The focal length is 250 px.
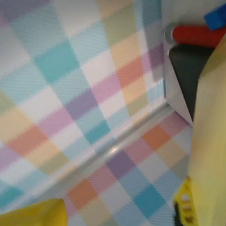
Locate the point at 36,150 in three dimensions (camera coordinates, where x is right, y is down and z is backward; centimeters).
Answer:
(-22.0, 10.8, -74.4)

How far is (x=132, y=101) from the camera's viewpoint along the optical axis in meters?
0.857

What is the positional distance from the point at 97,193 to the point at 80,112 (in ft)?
1.095

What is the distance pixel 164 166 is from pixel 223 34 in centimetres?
57.0

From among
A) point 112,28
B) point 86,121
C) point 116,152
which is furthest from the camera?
point 116,152

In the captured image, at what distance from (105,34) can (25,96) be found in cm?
23.7

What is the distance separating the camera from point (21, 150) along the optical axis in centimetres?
70.8

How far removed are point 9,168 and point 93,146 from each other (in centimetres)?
28.7

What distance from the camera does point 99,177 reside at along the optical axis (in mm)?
929

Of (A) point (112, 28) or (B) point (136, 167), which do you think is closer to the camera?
(A) point (112, 28)

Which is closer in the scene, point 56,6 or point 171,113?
point 56,6

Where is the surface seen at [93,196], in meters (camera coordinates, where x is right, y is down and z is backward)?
(-0.068, 0.300, -0.894)

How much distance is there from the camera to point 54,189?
92.3cm

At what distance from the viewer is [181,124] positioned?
97.0 centimetres

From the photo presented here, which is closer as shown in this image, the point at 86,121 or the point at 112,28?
the point at 112,28

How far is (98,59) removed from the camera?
640mm

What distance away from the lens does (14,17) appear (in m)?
0.463

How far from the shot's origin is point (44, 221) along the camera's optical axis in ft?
0.252

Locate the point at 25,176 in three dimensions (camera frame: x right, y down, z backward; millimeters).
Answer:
(-270, 197, -798)

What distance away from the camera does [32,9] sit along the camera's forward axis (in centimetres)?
46.9

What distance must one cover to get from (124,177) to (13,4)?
26.05 inches

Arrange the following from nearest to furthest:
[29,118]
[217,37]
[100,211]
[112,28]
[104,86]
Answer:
[217,37] < [112,28] < [29,118] < [104,86] < [100,211]

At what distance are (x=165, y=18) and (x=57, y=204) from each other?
0.641m
